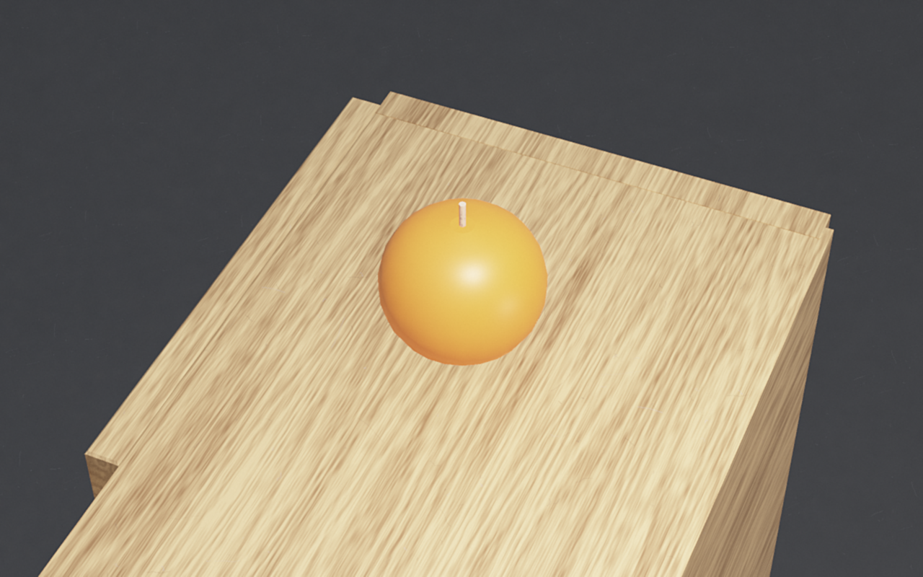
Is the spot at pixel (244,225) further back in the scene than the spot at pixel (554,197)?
Yes.

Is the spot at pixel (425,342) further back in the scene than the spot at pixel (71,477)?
No.

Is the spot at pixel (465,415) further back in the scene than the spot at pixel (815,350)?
No.

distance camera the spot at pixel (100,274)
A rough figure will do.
246 cm.

